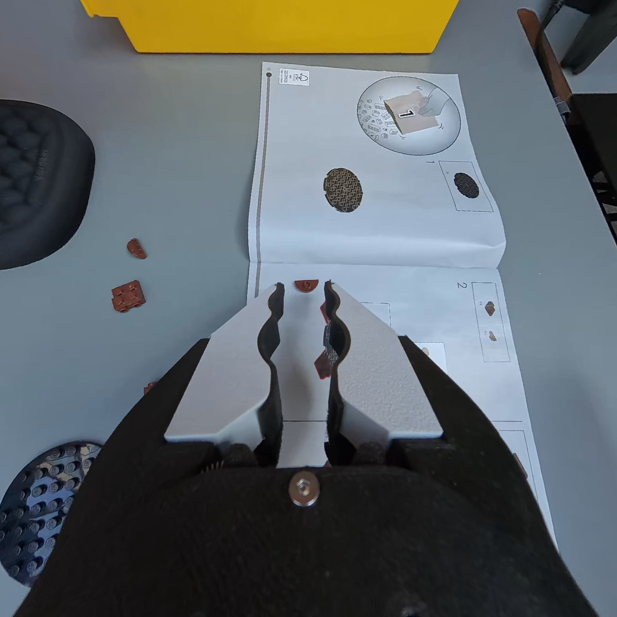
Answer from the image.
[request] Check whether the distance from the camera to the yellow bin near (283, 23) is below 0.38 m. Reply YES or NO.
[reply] YES
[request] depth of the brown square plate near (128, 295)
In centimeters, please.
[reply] Approx. 16.2 cm
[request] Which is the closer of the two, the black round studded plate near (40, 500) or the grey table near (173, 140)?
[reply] The black round studded plate
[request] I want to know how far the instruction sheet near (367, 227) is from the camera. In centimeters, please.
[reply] Approx. 17.6 cm
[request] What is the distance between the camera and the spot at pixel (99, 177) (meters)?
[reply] Approx. 0.190 m
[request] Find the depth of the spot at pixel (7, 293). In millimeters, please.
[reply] Approx. 164 mm
